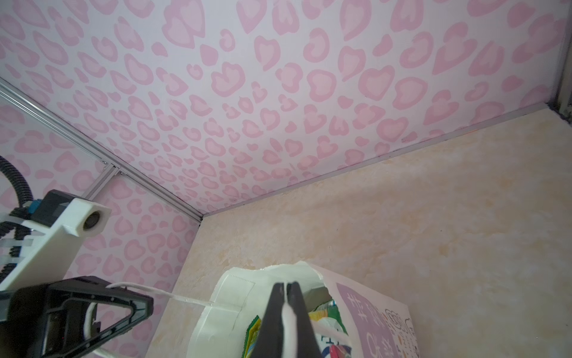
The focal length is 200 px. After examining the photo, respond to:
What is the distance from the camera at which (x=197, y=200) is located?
0.917m

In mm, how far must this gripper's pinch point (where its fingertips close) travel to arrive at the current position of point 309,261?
433

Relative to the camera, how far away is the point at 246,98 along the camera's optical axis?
524 millimetres

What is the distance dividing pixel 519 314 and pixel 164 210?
1.060 meters

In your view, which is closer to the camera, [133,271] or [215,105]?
[215,105]

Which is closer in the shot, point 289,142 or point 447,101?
point 447,101

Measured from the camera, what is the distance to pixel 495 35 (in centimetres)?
35.7

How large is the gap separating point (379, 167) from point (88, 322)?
584 millimetres

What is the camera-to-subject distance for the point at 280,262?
1.795ft

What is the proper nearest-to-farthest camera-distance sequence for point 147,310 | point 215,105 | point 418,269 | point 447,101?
point 147,310 < point 418,269 < point 447,101 < point 215,105

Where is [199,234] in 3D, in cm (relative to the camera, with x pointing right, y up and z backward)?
(-37.1, -22.5, -87.7)

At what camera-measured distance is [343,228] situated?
49.6cm

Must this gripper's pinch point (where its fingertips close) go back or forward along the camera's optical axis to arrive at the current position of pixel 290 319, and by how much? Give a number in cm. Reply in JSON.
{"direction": "back", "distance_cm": 2.5}

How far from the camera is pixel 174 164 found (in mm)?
758

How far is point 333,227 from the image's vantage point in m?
0.514

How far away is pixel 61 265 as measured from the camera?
19.7 centimetres

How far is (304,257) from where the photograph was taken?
513mm

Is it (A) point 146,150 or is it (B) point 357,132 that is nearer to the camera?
(B) point 357,132

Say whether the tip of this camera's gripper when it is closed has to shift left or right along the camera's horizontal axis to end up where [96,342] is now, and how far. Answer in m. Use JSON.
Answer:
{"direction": "left", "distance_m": 0.166}

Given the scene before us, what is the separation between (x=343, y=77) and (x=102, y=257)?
928mm

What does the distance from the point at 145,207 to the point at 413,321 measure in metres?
0.947

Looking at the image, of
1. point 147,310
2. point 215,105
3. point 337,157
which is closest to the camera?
point 147,310

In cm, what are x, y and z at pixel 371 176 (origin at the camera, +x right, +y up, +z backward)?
(23.4, 0.8, -53.6)

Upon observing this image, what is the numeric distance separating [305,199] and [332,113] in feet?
0.827

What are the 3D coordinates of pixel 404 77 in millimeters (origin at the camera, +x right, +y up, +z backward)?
(257, 207, -428)

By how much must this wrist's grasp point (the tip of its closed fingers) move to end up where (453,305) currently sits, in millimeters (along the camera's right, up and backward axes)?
(266, -133, -218)

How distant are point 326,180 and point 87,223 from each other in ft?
1.761
